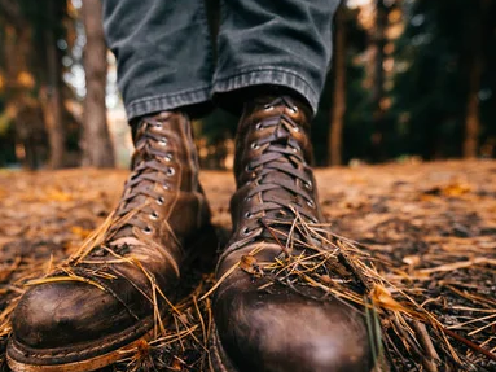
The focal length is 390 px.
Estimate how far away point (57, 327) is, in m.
0.290
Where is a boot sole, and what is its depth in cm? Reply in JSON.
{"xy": [106, 345], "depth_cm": 30.4}
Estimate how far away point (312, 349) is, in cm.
23.9
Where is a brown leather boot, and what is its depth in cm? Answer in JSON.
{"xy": [290, 293], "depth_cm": 27.4}
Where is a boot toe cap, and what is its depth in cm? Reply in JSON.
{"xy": [294, 341], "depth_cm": 24.4}
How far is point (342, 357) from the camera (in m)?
0.238
